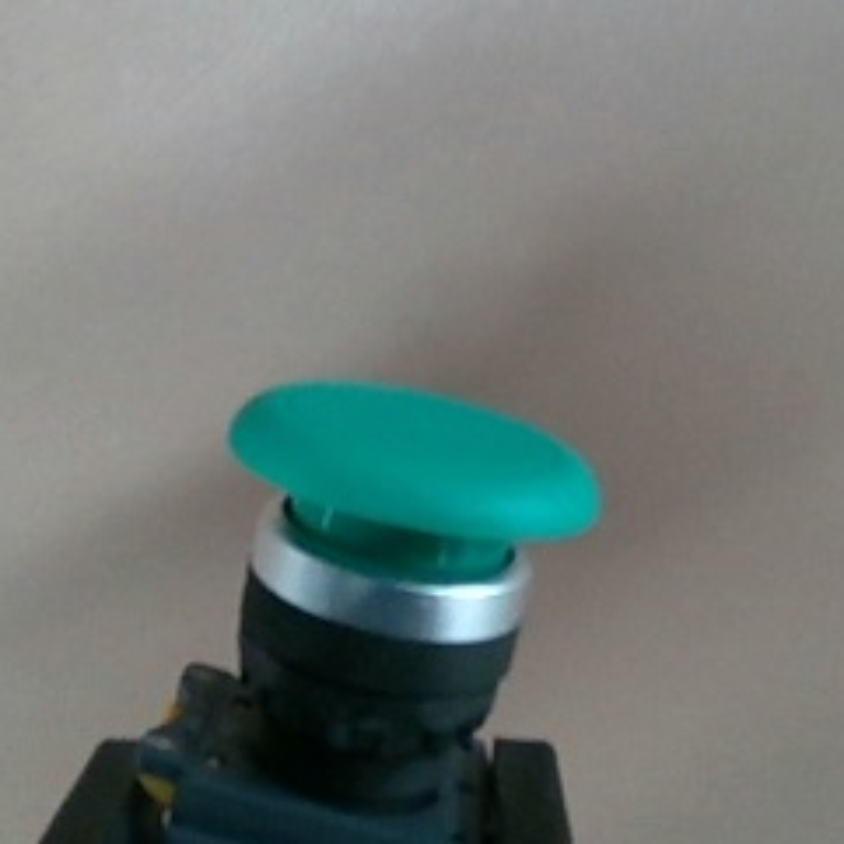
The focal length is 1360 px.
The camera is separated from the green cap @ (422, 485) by 13cm.
